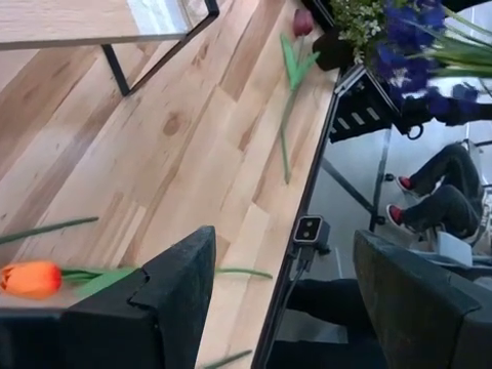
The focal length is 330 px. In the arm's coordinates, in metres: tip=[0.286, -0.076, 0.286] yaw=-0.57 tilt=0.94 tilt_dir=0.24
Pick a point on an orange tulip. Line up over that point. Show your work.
Orange tulip: at (32, 280)
Spot straight below the gripper: (61, 268)
Offset right in the picture ≈ -0.026 m
Offset up in the picture ≈ -0.011 m
Picture right, in the arm's axes = (cos(yaw), sin(yaw)) = (cos(-0.57), sin(-0.57)) = (0.842, -0.540)
Picture up, in the arm's axes = (-sin(yaw), cos(yaw)) = (0.540, 0.842)
Move = offset right · picture right + offset up · picture up = -0.026 · (0.842, -0.540) + (-0.011) · (0.540, 0.842) = (-0.028, 0.005) m
Target = tip + move = (0.286, -0.076) + (-0.028, 0.005) = (0.258, -0.071) m
Length of the move = √((-0.028)² + 0.005²) = 0.028 m
Lined up to begin with (within 0.02 m)? 0.028 ≥ 0.02, so no
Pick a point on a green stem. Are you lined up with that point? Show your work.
Green stem: at (252, 272)
Spot straight below the gripper: (61, 268)
Offset right in the picture ≈ 0.245 m
Offset up in the picture ≈ 0.001 m
Picture right, in the arm's axes = (cos(yaw), sin(yaw)) = (cos(-0.57), sin(-0.57)) = (0.842, -0.540)
Picture up, in the arm's axes = (-sin(yaw), cos(yaw)) = (0.540, 0.842)
Move = offset right · picture right + offset up · picture up = 0.245 · (0.842, -0.540) + 0.001 · (0.540, 0.842) = (0.207, -0.131) m
Target = tip + move = (0.286, -0.076) + (0.207, -0.131) = (0.493, -0.207) m
Length of the move = √(0.207² + (-0.131)²) = 0.245 m
Lined up (within 0.02 m)? 0.245 ≥ 0.02, so no
